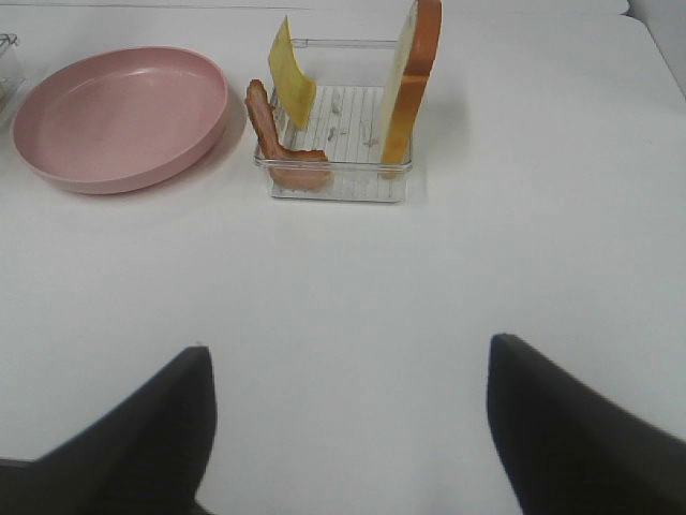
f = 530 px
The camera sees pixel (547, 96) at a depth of 0.563 m.
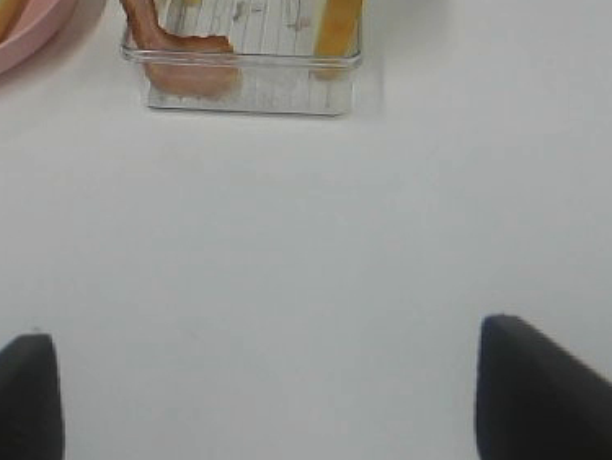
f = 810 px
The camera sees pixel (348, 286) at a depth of 0.406 m.
